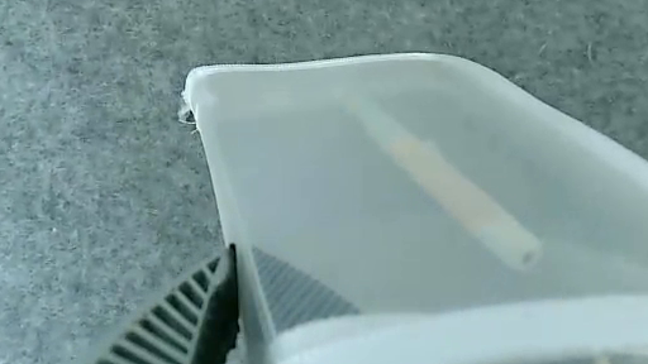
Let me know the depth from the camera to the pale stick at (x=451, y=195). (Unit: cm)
Maybe 19 cm.

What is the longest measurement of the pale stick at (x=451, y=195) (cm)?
Somewhere around 8 cm.

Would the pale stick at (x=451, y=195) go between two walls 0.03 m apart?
Yep.

